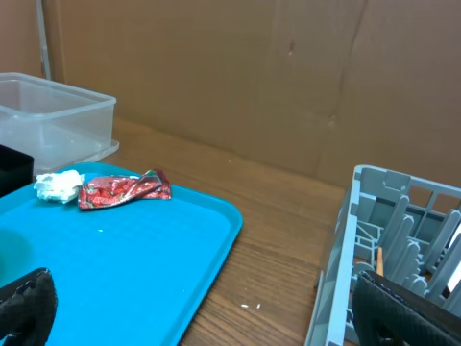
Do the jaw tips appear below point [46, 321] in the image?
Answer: No.
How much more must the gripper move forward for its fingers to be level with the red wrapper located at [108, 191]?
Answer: About 32.6 centimeters.
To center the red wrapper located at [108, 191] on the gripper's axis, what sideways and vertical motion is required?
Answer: Left by 14.0 centimeters and down by 14.3 centimeters.
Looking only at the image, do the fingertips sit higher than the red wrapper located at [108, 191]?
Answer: No.
